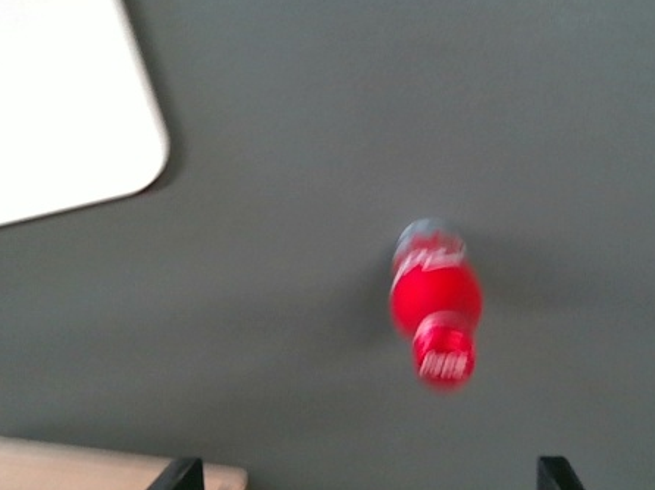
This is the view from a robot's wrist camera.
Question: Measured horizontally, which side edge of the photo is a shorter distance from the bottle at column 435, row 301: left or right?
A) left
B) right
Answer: B) right

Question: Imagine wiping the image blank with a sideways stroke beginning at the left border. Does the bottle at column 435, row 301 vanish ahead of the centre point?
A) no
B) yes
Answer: A) no

